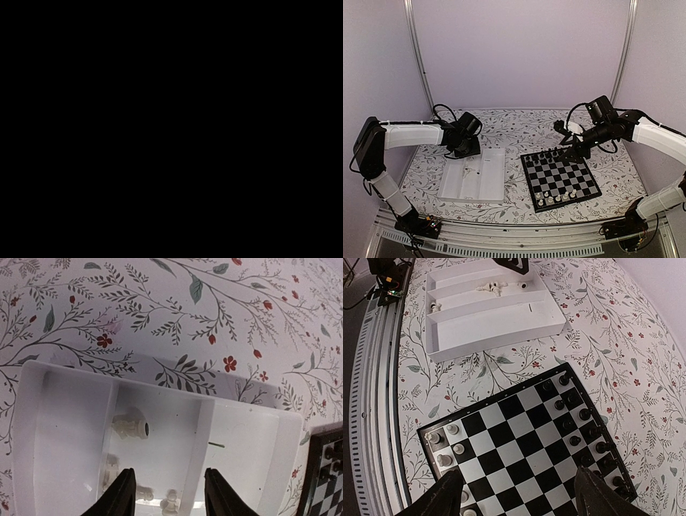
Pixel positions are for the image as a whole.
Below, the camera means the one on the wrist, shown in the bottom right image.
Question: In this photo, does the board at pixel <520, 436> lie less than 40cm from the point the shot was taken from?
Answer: Yes

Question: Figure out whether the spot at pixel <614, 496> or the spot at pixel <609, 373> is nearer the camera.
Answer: The spot at pixel <614, 496>

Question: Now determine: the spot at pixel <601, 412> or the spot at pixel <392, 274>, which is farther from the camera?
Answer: The spot at pixel <392, 274>

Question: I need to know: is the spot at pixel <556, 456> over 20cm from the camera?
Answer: Yes

